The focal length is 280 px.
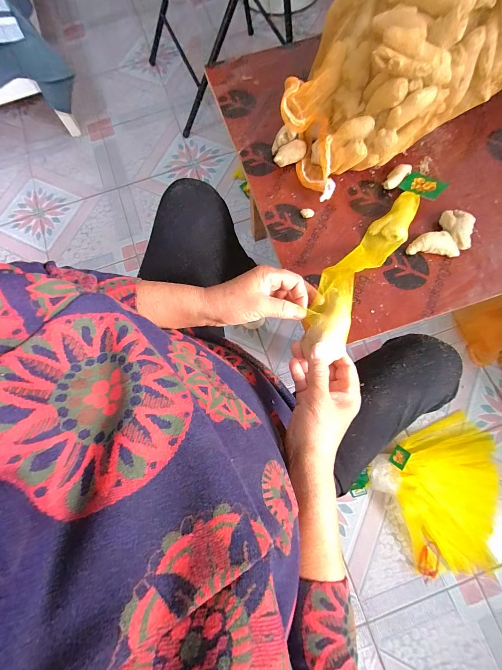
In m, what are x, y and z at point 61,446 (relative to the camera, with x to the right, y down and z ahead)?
(-0.102, 0.060, 0.150)

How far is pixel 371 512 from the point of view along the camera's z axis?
0.775 m

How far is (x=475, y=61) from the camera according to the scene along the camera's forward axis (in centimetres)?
38.1

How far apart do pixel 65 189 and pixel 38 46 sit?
39.0 cm

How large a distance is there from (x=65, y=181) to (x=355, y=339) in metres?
1.239

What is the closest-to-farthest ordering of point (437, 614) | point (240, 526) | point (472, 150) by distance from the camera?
point (240, 526), point (472, 150), point (437, 614)

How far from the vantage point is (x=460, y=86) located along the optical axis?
393 millimetres

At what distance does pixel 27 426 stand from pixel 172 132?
1.299 meters

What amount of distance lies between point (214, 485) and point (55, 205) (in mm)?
1249

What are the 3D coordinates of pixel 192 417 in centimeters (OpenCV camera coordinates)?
(-3.7, 5.1, 17.3)

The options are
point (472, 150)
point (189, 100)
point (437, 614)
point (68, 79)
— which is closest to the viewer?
point (472, 150)

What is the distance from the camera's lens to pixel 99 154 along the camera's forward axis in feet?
3.592

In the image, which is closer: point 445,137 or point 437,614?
point 445,137

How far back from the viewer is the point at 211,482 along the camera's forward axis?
15.0 cm

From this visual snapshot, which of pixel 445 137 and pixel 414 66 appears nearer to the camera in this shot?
pixel 414 66

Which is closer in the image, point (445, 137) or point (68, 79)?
point (445, 137)

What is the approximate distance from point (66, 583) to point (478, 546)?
1023mm

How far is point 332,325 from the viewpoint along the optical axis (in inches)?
11.96

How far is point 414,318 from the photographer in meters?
0.409

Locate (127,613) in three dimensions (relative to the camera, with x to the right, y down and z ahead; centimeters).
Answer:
(-5.2, 11.6, 11.6)

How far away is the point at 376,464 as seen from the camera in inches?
29.42

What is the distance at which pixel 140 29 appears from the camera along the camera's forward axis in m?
1.261

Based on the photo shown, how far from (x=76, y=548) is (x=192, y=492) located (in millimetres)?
55
